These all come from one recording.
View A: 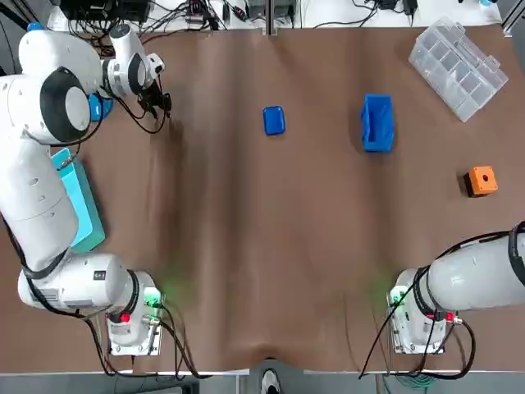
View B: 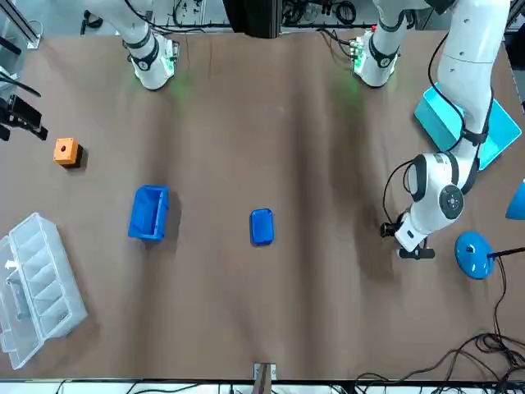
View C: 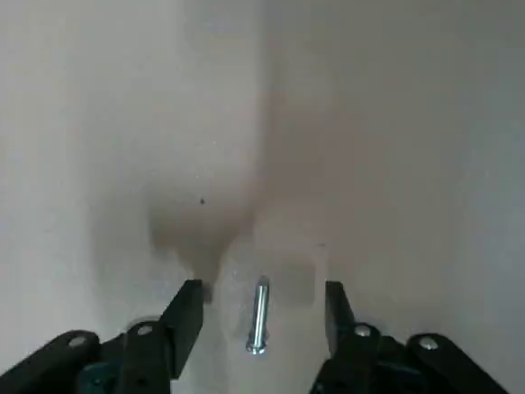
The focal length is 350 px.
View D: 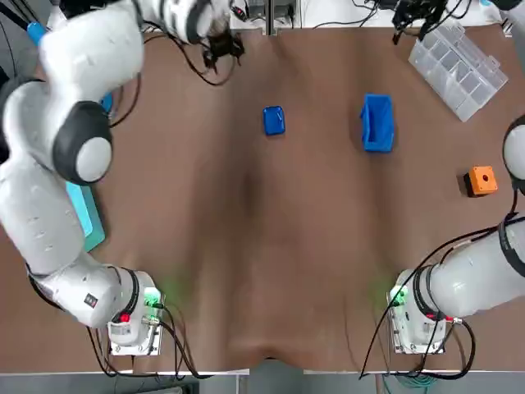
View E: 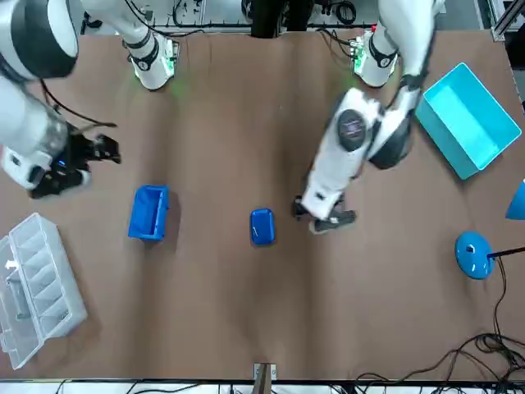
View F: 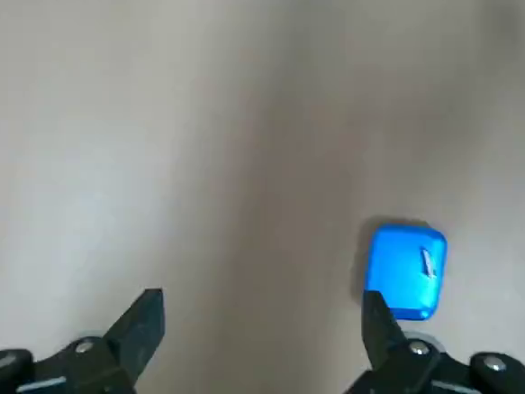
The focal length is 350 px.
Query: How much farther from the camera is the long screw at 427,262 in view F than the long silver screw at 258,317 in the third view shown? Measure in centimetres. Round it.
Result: 20 cm
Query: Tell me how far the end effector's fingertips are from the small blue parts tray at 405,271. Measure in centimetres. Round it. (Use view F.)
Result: 26 cm
